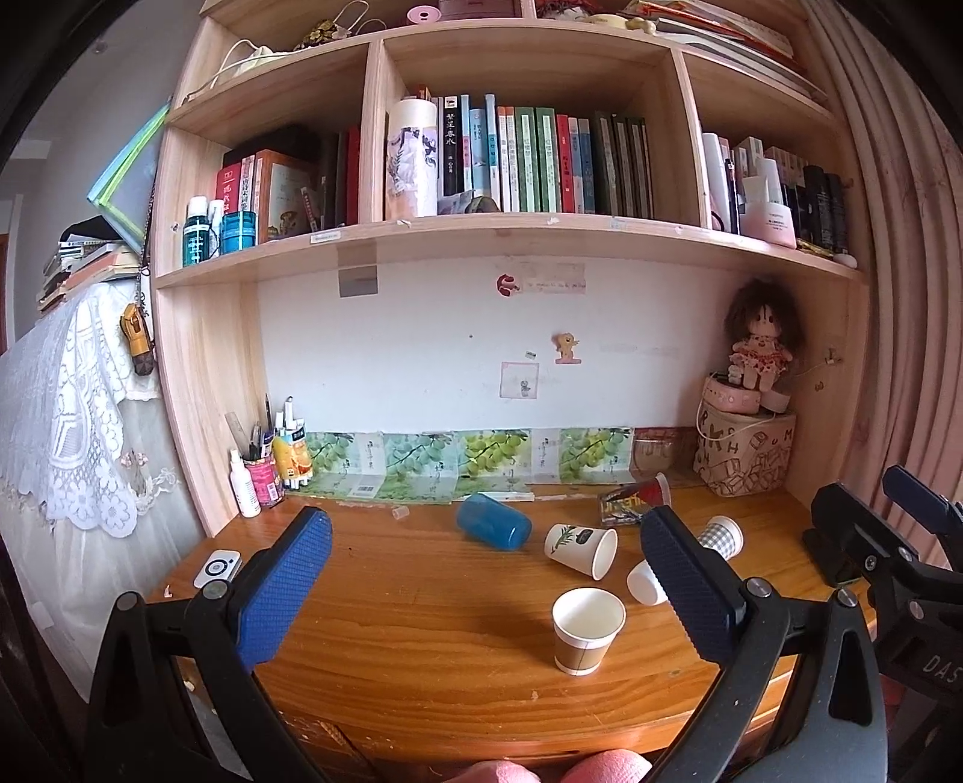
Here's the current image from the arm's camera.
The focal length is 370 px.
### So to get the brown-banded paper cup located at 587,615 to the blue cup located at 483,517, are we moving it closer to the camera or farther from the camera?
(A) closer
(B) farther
B

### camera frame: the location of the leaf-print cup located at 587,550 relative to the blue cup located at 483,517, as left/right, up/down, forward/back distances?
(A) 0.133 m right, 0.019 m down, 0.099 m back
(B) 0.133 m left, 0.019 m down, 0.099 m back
A

